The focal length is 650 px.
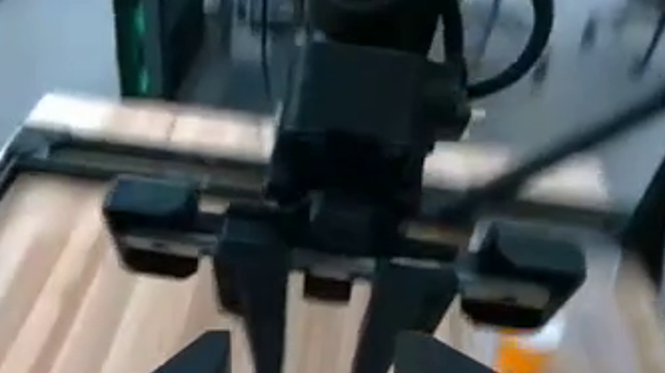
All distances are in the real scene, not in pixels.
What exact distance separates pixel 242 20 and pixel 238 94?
499 millimetres

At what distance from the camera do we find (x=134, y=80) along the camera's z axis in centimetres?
223.5

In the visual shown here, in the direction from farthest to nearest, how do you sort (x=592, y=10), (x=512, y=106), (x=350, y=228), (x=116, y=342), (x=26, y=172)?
(x=592, y=10)
(x=512, y=106)
(x=26, y=172)
(x=116, y=342)
(x=350, y=228)

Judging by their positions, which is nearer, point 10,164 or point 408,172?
point 408,172

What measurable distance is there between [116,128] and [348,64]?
2.072 feet

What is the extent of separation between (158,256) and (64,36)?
2958 millimetres

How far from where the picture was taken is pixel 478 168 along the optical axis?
85.3cm

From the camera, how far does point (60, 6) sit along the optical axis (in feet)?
10.298

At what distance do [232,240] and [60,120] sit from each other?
682 mm

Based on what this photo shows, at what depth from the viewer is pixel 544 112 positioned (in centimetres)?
286.5

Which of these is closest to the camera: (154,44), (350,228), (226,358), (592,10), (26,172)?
(226,358)

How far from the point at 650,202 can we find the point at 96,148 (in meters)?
0.640

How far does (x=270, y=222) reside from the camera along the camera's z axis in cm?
25.1

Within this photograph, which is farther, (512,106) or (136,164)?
(512,106)

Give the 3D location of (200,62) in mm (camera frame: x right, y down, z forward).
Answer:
(-535, -493, 2613)

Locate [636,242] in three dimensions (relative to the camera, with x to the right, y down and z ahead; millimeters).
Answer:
(338, 65, 758)

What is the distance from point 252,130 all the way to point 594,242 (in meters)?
0.443

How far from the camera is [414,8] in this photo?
0.905 feet

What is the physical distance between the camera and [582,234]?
2.563ft

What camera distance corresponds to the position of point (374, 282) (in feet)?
0.835

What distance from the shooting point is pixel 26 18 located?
299.5 cm

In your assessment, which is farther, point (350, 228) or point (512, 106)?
point (512, 106)

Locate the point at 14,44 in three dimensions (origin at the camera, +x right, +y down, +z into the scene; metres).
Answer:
(-1.403, -0.627, 2.786)
